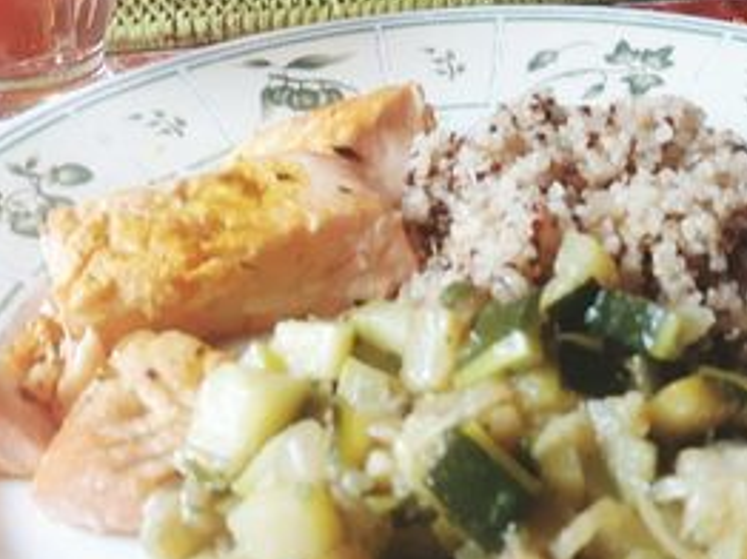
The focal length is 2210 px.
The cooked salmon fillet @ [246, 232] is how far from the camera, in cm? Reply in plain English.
From the lens, the cooked salmon fillet @ [246, 232] is about 42.3 centimetres away.
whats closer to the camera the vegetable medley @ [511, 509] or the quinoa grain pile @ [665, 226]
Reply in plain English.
In this photo, of the vegetable medley @ [511, 509] and the quinoa grain pile @ [665, 226], the one closer to the camera is the vegetable medley.
